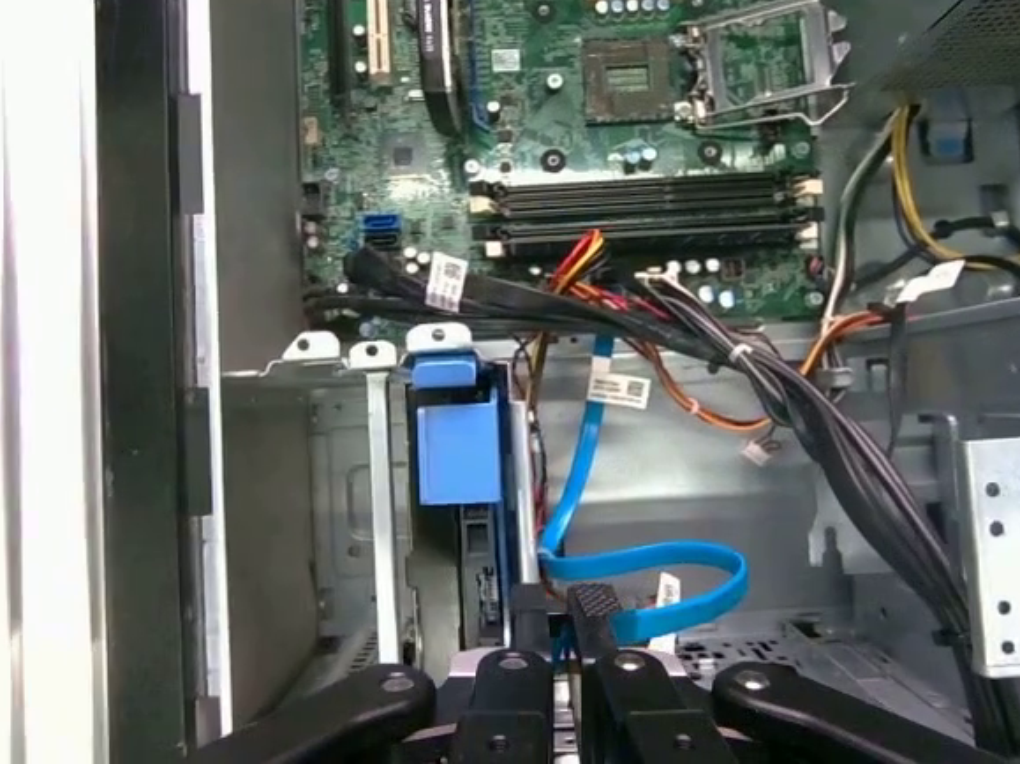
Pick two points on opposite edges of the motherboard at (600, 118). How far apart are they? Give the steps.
Real size ≈ 24.5 cm
Endpoints: (302, 118), (821, 118)
Apparent size = 821 - 302 = 519 px
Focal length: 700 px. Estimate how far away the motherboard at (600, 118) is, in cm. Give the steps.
Depth = focal length × real size / apparent size = 700 × 24.5 / 519 = 33.0 cm
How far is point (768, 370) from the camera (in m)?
0.261
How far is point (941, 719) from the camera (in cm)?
23.3
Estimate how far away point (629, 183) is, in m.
0.323
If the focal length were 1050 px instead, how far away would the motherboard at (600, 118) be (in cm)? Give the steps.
Depth = focal length × real size / apparent size = 1050 × 24.5 / 519 = 49.6 cm
